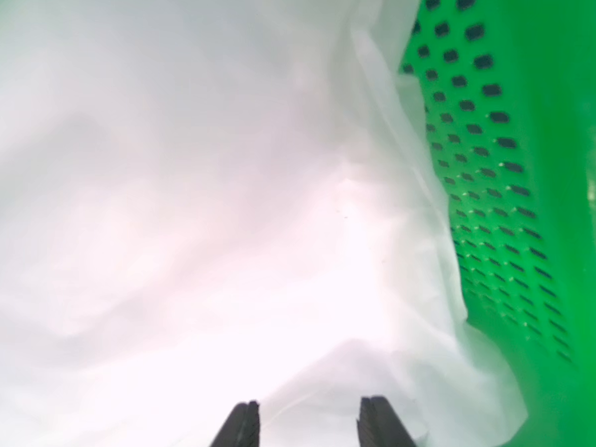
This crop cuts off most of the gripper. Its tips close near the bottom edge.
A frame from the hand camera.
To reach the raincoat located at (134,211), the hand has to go left.
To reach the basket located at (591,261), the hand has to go right.
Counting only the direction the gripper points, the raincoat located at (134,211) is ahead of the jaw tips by 6.5 cm.
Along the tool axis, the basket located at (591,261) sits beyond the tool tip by 2.3 cm.
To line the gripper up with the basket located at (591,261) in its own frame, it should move 7.9 cm to the right and 4.0 cm up.
